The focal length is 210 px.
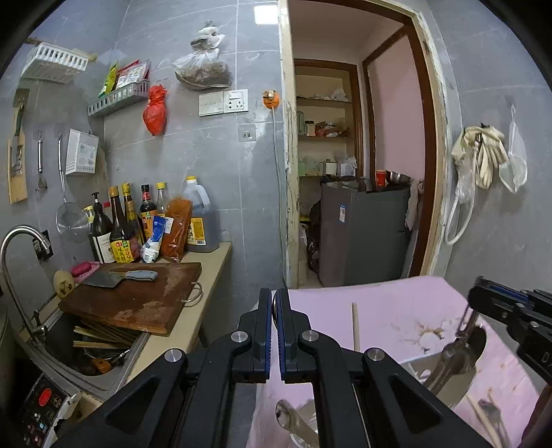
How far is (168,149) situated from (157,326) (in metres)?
0.60

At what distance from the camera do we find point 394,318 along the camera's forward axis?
358mm

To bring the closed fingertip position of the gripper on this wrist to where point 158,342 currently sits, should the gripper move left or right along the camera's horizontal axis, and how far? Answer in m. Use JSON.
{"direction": "left", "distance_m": 0.205}

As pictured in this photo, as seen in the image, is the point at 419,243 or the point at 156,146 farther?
the point at 419,243

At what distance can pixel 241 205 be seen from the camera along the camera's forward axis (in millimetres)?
731

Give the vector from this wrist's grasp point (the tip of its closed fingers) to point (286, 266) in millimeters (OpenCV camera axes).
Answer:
(53, 69, 697)

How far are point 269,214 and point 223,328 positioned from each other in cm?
56.9

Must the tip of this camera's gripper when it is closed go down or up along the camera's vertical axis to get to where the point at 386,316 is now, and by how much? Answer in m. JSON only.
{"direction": "down", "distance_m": 0.120}

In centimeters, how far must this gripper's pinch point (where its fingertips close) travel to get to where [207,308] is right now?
35.9

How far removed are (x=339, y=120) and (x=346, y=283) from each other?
1.60 meters

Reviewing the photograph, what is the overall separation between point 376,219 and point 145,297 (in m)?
1.19

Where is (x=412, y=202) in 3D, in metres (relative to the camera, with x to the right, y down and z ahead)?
(0.857, -0.234, 1.089)

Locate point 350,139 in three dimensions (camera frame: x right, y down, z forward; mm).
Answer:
(772, -999, 1846)

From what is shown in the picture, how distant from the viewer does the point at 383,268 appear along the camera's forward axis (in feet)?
4.17

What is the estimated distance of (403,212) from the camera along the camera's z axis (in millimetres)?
1148

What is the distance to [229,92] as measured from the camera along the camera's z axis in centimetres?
58.1

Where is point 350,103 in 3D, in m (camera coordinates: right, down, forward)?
(0.755, -1.338, 1.673)

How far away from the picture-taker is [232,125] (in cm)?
63.0

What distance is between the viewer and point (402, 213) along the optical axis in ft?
3.77

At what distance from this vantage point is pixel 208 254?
0.67 meters

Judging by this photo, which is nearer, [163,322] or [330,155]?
[163,322]

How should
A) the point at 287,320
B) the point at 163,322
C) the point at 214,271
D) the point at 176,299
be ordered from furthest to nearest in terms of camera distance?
the point at 214,271 → the point at 176,299 → the point at 163,322 → the point at 287,320

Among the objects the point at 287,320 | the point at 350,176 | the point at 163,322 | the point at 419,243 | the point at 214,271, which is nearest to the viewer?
the point at 287,320

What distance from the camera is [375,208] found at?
111.9 centimetres

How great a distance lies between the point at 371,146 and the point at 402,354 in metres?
1.86

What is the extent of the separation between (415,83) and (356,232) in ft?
3.58
